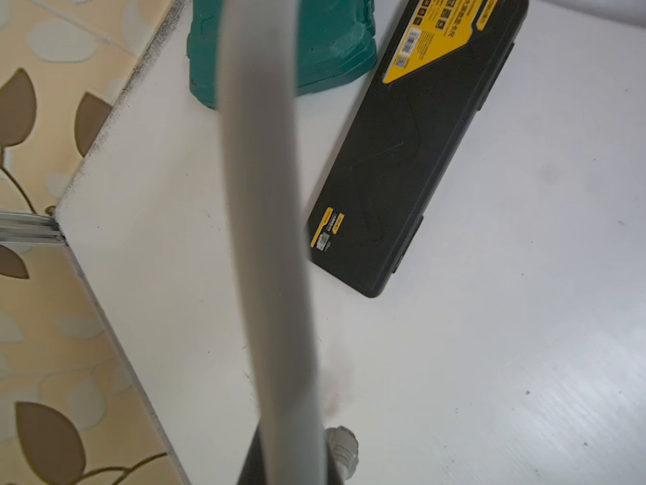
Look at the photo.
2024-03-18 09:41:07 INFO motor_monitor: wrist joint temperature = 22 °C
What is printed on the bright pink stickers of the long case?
The stickers are yellow, not pink.

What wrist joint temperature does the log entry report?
The log entry reports a wrist joint temperature of 22 °C.

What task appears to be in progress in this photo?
The camera appears to be moving over a white surface on which tool cases are lying, although the exact task is not clear.

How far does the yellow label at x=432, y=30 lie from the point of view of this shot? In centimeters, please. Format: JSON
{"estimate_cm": 27.1}

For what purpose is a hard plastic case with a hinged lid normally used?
Storing and carrying items

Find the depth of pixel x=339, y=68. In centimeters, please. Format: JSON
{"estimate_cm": 28.7}

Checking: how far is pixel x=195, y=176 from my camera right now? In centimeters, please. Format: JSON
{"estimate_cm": 38.4}

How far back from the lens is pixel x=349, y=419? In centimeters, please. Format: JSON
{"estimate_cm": 30.8}

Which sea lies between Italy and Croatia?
The Adriatic Sea

